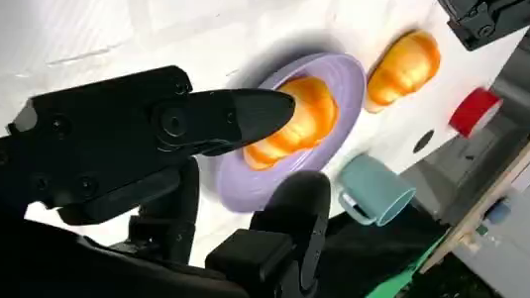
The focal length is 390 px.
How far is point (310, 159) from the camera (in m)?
0.469
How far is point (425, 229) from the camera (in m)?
1.194
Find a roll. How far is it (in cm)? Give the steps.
Position in the image: (403, 67)
Endpoints: (381, 54), (418, 91)
Apparent size = sqrt((418 - 381)^2 + (91 - 54)^2) = 52 px
True size ≈ 6.1 cm
Distance = focal length * true size / apparent size = 390 * 6.1 / 52 = 45.8 cm
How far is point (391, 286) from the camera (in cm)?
118.1
